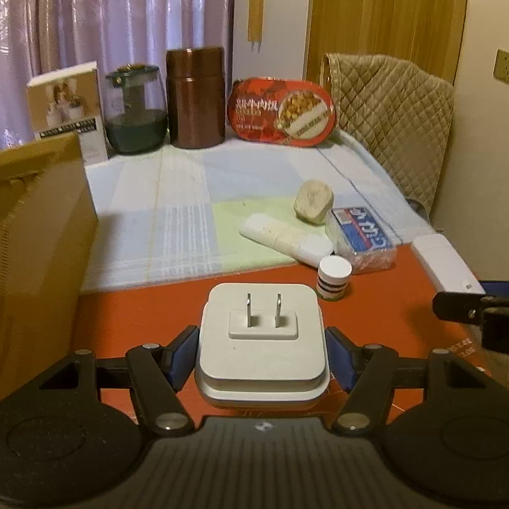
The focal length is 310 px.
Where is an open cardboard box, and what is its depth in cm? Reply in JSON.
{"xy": [8, 250], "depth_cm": 14.5}
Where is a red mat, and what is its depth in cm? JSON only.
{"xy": [138, 308], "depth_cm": 27.1}
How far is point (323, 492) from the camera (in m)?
0.041
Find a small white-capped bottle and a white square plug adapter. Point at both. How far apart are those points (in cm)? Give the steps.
Small white-capped bottle: pixel (333, 279), depth ~ 27.3 cm
White square plug adapter: pixel (261, 350), depth ~ 12.0 cm
Offset in the image plane ~ 6.6 cm
Depth offset = 27.3 - 12.0 = 15.3 cm
Total distance = sqrt(offset in the image plane**2 + depth offset**2) = sqrt(6.6**2 + 15.3**2) = 16.7 cm
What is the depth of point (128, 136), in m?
0.493
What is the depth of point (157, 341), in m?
0.246
